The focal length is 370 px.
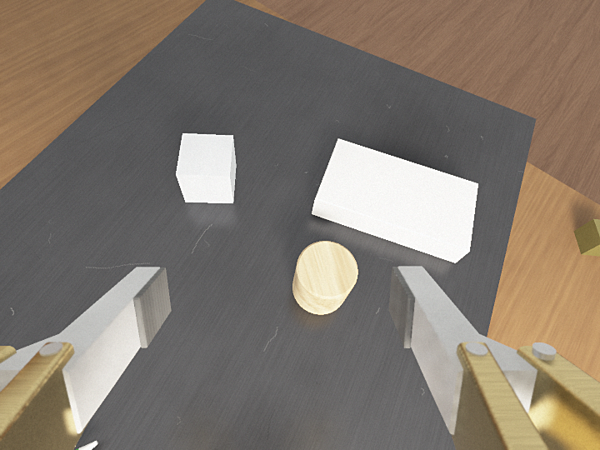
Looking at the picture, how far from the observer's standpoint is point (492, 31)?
198.9 cm

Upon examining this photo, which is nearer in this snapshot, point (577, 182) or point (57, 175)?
point (57, 175)

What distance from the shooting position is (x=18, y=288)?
0.250 metres

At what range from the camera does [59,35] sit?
36.9 centimetres

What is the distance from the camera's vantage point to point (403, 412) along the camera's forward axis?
9.27 inches

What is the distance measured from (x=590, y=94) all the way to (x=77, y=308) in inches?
91.32

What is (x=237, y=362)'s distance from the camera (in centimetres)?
24.1

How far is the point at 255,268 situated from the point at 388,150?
0.162m

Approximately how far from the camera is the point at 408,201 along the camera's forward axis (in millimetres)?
282

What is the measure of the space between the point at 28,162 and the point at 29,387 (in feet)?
0.950

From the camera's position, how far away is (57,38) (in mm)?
367

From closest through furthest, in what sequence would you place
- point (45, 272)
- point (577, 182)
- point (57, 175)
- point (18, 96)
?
point (45, 272) < point (57, 175) < point (18, 96) < point (577, 182)

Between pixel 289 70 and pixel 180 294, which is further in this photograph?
pixel 289 70

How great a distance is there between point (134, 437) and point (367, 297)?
0.169 metres

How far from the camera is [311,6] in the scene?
1.950 m

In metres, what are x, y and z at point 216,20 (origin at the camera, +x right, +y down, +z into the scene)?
(-0.089, -0.217, 0.397)

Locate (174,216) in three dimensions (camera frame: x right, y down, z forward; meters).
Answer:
(-0.096, -0.007, 0.285)
